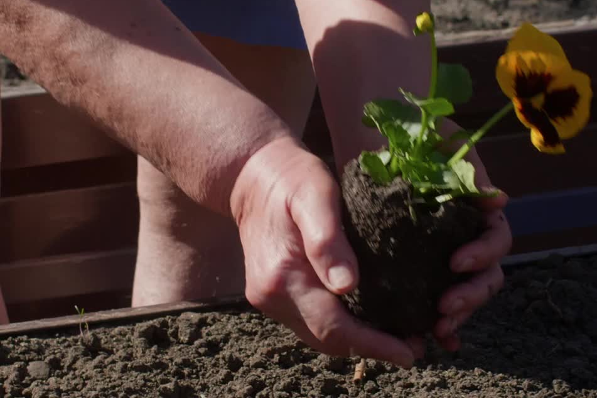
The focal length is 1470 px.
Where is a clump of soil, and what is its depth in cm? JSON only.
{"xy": [401, 252], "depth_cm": 87.9}
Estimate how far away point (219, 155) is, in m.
0.860
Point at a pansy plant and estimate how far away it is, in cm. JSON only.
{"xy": [451, 86], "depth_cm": 88.6}
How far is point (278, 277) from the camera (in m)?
0.844
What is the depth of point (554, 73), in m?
0.839
